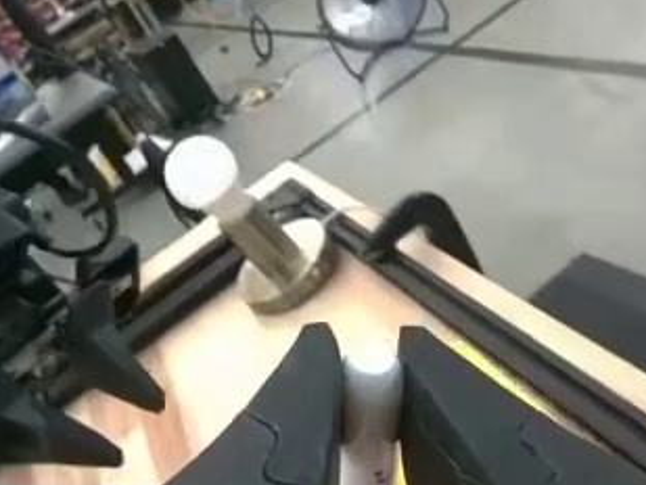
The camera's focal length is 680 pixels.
Q1. Is it point <354, 124> or point <247, 51> that's closer to the camera?
A1. Point <354, 124>

Q2. Which one's further back, point <262, 17> or point <249, 78>?
A2. Point <262, 17>

Q3. Do you think point <49, 82> or point <304, 49> is closer to the camera?
A3. Point <49, 82>

Q4. What is the depth value of point <513, 59>?
A4. 9.3ft

Q5. Point <262, 17> from point <247, 51>, distance?
A5. 1.6ft

